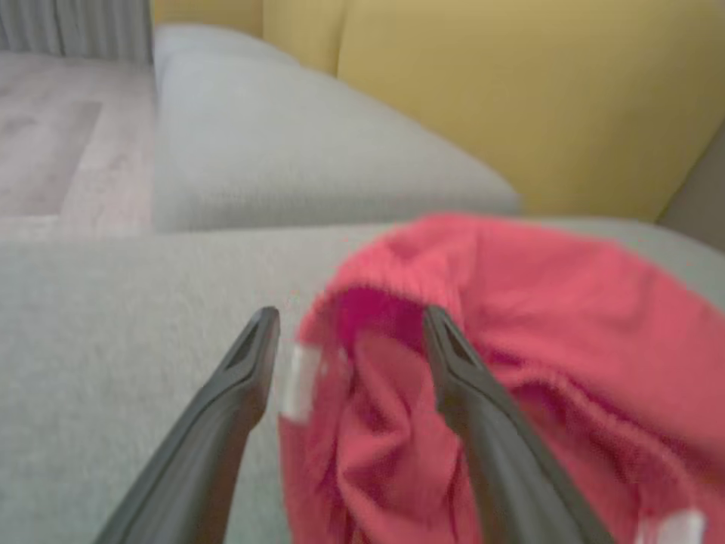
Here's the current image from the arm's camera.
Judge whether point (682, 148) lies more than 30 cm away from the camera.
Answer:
yep
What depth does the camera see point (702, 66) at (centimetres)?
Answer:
55.8 cm
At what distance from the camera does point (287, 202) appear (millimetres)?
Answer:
443 mm
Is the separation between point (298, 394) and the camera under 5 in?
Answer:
yep
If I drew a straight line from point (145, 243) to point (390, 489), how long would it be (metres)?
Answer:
0.211 m
